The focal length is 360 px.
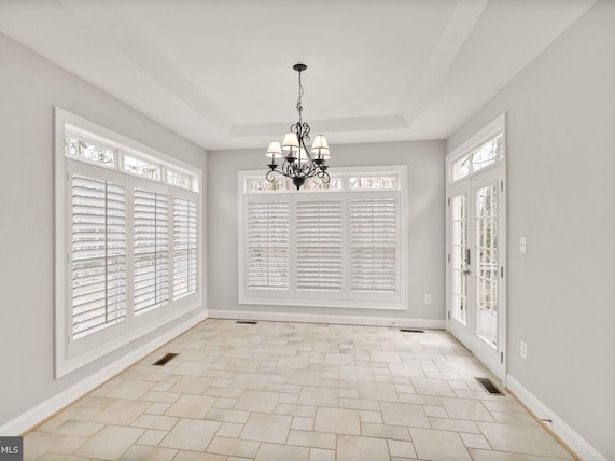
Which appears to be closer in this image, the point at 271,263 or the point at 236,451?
the point at 236,451

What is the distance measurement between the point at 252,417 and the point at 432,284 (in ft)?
10.9

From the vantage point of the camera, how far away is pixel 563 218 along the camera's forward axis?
7.90 feet

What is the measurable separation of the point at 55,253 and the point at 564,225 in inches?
140

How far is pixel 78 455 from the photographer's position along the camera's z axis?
84.2 inches

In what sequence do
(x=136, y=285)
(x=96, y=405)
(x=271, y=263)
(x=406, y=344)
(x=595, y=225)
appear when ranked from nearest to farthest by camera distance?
(x=595, y=225) < (x=96, y=405) < (x=136, y=285) < (x=406, y=344) < (x=271, y=263)

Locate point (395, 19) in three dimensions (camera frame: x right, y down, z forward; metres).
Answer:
(0.60, -1.43, 2.47)

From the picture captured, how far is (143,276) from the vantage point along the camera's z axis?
380 centimetres

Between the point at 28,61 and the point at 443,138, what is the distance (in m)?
4.56

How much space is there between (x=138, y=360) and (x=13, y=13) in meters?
3.12

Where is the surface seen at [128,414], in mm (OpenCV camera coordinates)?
(-1340, 1374, 2636)

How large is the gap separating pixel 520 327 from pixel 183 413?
2741 millimetres

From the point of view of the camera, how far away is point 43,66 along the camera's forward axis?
99.5 inches

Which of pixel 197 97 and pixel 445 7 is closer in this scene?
pixel 445 7

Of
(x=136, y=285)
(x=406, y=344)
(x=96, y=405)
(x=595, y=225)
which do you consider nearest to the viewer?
(x=595, y=225)

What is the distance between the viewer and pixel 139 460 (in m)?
2.10

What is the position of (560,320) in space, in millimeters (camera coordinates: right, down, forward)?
(1673, 596, 2453)

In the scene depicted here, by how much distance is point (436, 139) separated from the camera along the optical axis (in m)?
5.02

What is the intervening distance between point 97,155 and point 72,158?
1.25 feet

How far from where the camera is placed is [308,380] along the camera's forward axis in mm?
3269

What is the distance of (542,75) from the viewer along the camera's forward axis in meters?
2.63

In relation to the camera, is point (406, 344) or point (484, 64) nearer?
point (484, 64)

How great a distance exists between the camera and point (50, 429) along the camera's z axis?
95.1 inches
